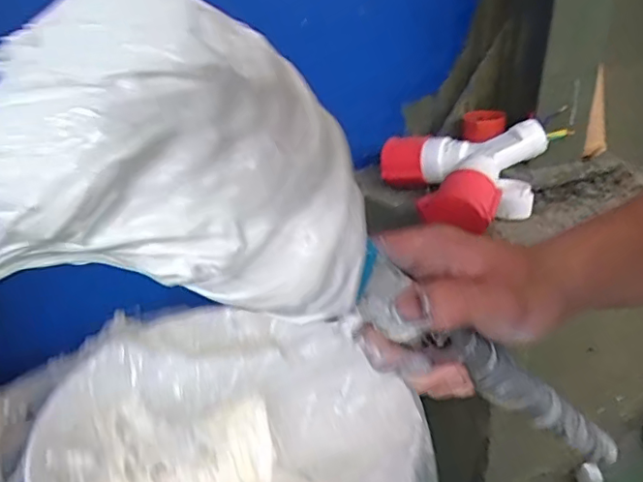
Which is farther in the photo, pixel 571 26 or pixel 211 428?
pixel 571 26

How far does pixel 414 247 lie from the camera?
28.7cm

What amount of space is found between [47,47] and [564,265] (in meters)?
0.281

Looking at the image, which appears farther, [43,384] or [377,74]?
[377,74]

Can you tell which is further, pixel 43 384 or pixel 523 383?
pixel 43 384

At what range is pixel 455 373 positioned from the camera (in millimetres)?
302

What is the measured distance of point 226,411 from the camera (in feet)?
1.896

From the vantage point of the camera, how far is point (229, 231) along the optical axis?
185mm

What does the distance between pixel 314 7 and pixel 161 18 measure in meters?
0.529

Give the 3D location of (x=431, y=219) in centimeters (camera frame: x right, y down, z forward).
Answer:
(13.1, -2.7, 67.3)

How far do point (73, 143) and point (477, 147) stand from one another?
675mm

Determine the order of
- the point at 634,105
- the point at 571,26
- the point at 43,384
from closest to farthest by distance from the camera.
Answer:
the point at 43,384 < the point at 571,26 < the point at 634,105

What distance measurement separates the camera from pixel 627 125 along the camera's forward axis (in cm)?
135.6

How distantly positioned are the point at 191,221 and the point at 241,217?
16 millimetres

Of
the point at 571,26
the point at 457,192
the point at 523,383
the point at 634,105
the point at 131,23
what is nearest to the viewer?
the point at 131,23

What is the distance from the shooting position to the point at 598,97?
0.860 m

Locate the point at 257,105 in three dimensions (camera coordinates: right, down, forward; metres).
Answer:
(-0.020, -0.043, 0.180)

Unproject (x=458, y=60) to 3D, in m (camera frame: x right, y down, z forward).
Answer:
(0.233, -0.307, 0.944)

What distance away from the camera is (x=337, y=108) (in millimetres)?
814

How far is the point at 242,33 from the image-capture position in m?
0.184

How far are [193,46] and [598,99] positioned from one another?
2.786ft

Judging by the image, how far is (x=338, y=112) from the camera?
82.3 cm

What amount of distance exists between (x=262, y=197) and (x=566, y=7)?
738mm
